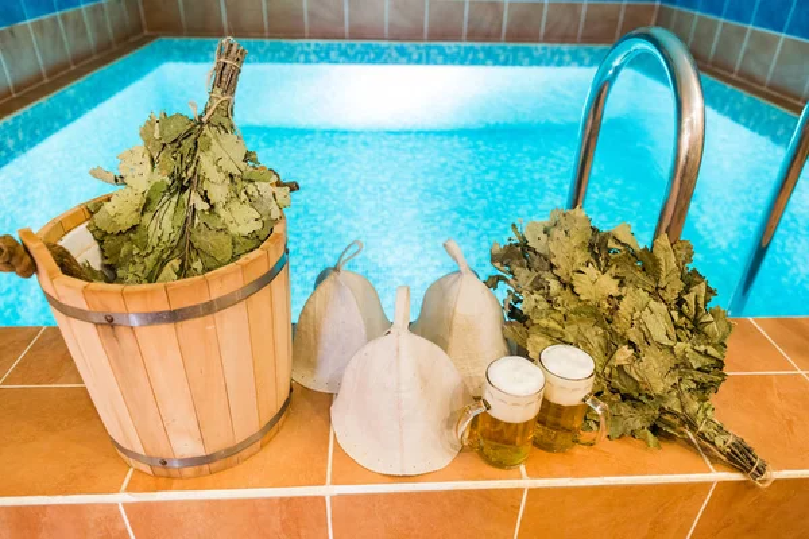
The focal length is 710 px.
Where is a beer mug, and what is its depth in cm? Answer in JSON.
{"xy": [504, 413], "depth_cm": 103.4}
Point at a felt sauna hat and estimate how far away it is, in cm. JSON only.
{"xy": [399, 402], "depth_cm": 108.2}
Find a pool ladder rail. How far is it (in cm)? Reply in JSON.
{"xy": [684, 119], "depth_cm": 111.5}
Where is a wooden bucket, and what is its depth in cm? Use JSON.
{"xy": [178, 356], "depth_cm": 94.4}
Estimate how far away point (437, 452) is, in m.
1.125
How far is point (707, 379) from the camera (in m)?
1.105
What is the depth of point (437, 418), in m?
1.114
